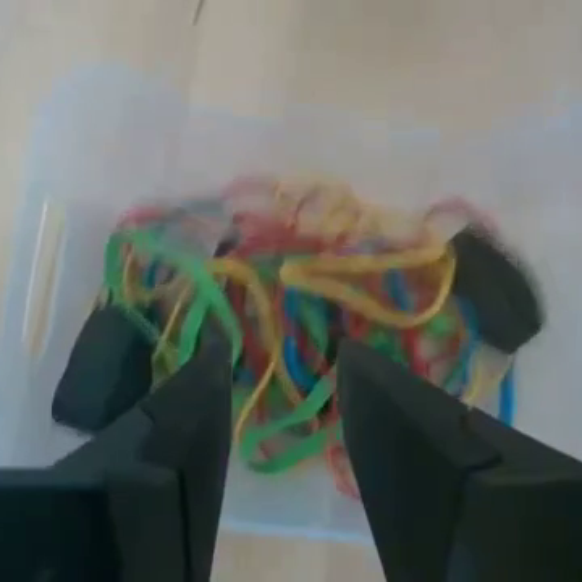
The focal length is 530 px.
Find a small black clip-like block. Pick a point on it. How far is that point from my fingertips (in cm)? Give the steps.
Where the fingertips would meet: at (280, 379), depth ~ 10.9 cm
Small black clip-like block: at (105, 380), depth ~ 18.4 cm
Forward = object depth - fingertip depth = 18.4 - 10.9 = 7.5 cm
Right of the fingertips ~ -5.4 cm
Down from the fingertips ~ 1.3 cm
Straight-line distance = sqrt(forward**2 + right**2 + down**2) = sqrt(7.5**2 + (-5.4)**2 + 1.3**2) = 9.3 cm
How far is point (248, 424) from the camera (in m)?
0.20
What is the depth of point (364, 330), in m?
0.20
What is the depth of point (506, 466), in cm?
6.0
